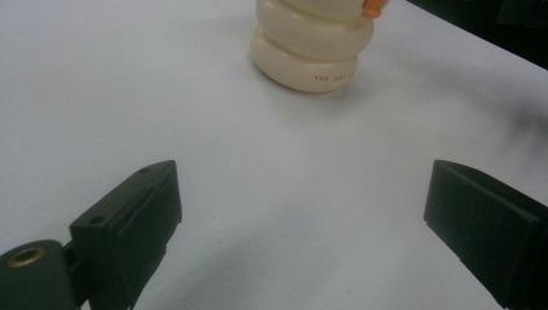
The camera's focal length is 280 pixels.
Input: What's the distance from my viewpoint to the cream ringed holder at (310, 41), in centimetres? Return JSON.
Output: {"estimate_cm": 21.0}
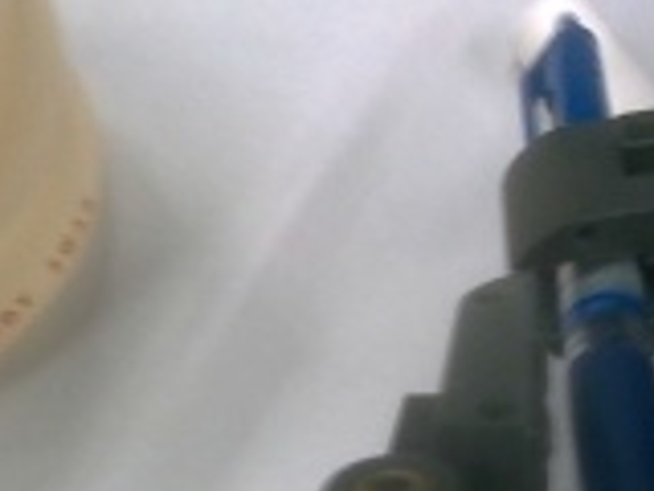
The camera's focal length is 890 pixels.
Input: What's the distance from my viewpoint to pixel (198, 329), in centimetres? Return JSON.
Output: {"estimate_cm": 20.0}
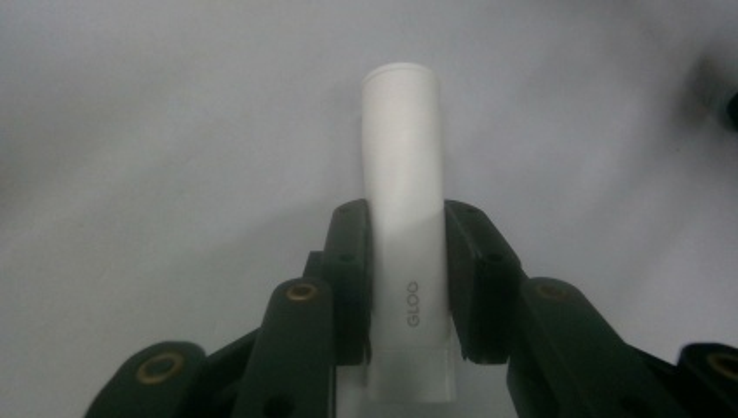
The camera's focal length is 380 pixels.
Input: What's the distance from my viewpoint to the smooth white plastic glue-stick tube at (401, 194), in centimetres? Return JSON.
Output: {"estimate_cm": 8.4}
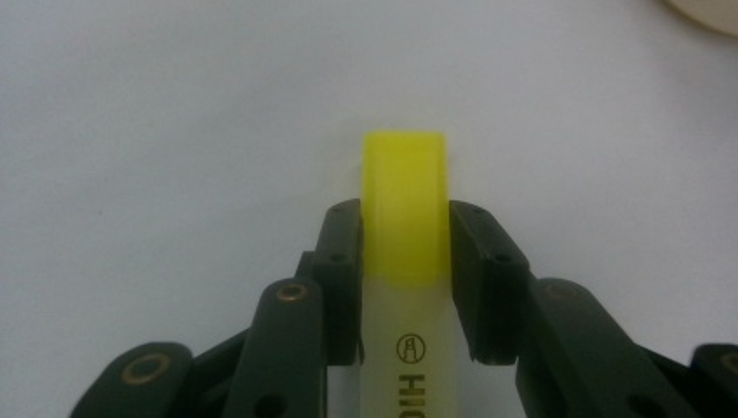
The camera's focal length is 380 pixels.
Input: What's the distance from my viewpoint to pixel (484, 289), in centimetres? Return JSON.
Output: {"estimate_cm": 7.1}
